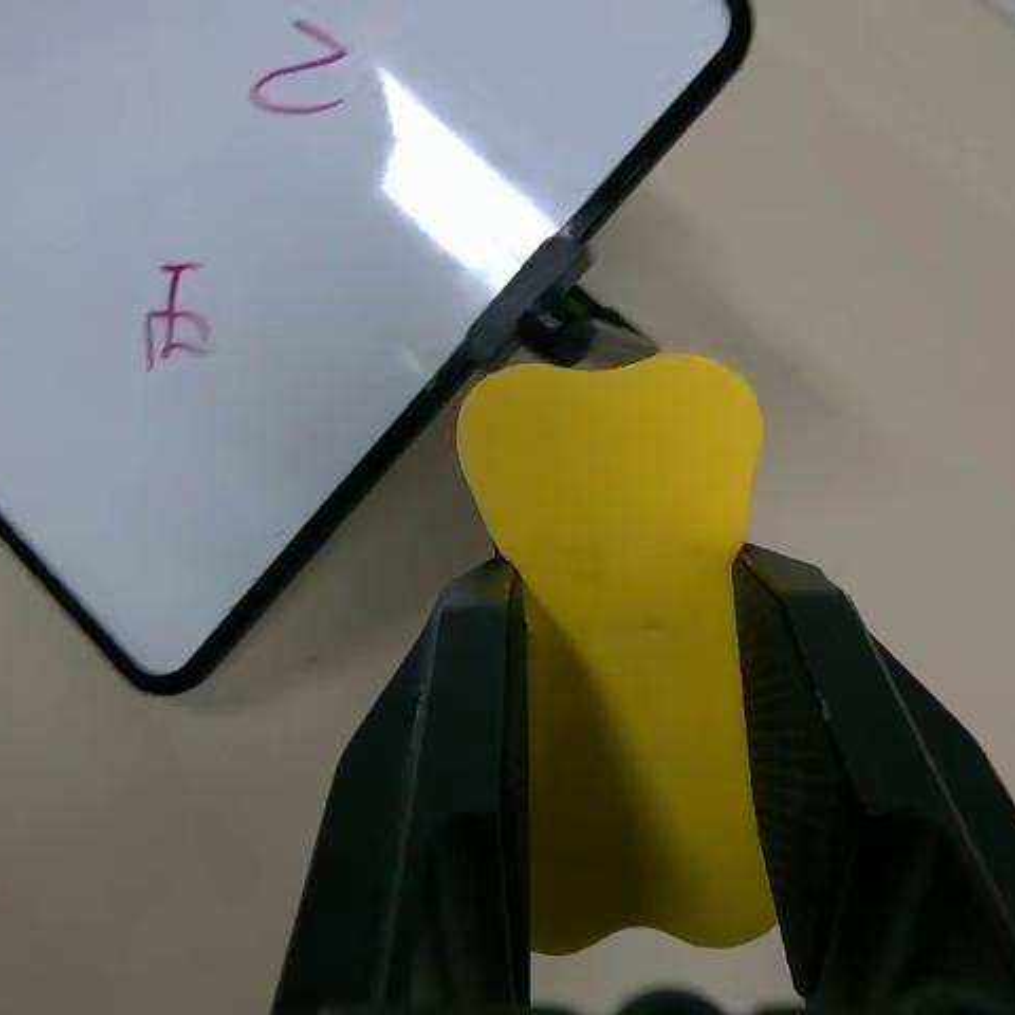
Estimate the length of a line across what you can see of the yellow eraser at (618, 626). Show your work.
Physical size ≈ 6.2 cm
Endpoints: (606, 369), (633, 926)
Size in pixels = sqrt((633 - 606)^2 + (926 - 369)^2) = 558 px
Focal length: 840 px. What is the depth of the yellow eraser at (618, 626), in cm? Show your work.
Distance = focal length * physical size / size in pixels = 840 * 6.2 / 558 = 9.3 cm
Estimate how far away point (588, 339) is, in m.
0.178
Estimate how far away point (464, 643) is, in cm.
7.6
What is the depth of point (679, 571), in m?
0.094
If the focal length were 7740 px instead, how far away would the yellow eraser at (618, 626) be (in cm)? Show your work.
Distance = focal length * physical size / size in pixels = 7740 * 6.2 / 558 = 86.0 cm
